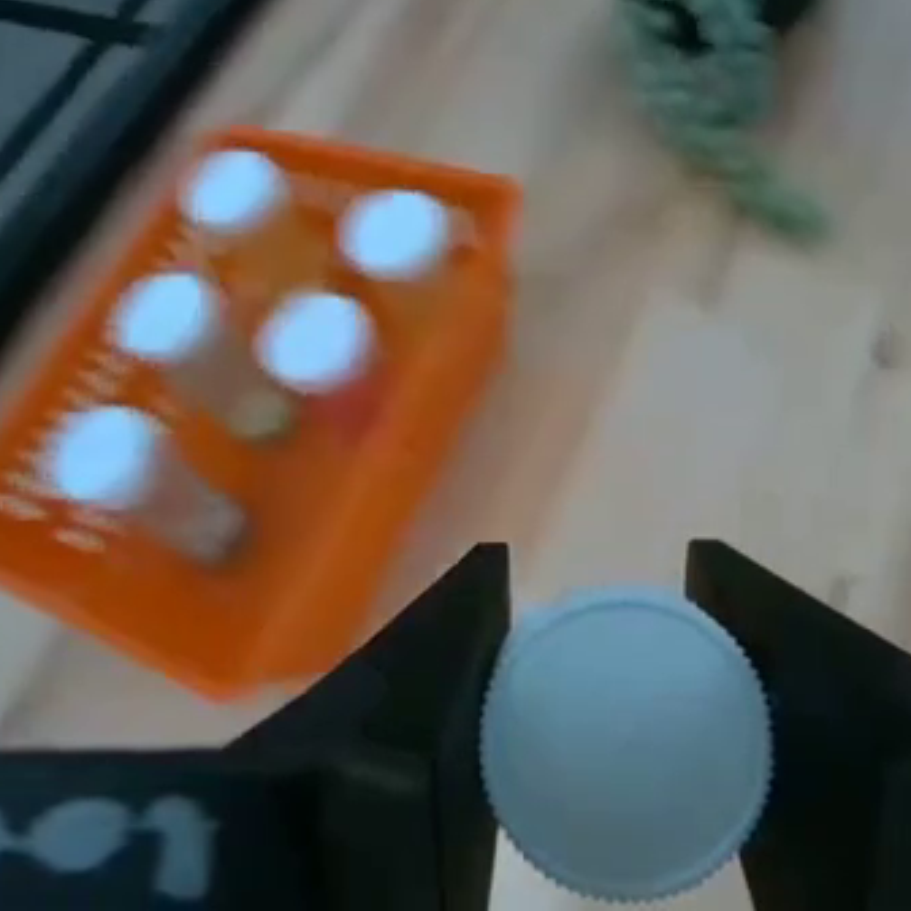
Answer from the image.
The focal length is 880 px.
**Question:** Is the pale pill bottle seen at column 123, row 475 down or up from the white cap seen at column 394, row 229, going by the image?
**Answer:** down

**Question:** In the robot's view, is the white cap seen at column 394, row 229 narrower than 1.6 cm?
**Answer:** no

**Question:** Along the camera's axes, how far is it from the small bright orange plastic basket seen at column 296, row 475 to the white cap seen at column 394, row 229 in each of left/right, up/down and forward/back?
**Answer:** right 3.7 cm; up 6.7 cm; back 4.3 cm

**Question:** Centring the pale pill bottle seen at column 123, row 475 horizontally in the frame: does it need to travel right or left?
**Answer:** right

